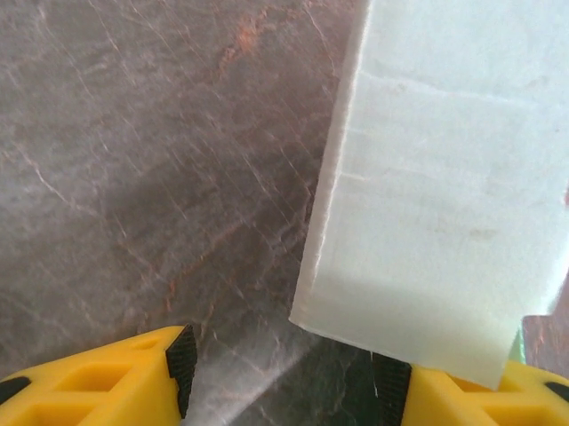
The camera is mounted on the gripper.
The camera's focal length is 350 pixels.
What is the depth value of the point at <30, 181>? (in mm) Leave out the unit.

89

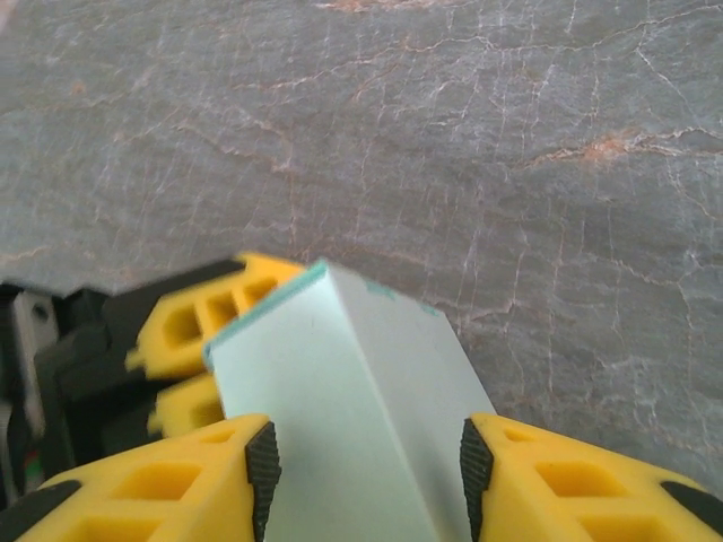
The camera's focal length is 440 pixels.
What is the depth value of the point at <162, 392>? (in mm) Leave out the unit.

119

